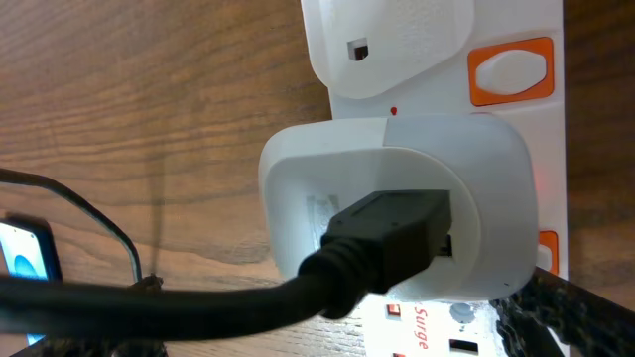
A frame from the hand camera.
Query: relative position of the white adapter at <333, 160> wrt fingertips in gripper coords
In centimetres, please. Answer in JSON. Count right and down and forward as positive.
Result: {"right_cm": 0.5, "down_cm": -4.4, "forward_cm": -0.4}
Query: Q: how far are the fingertips from the phone at <27, 244>, in centimetres? Answer in JSON.
Result: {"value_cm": 28.7}
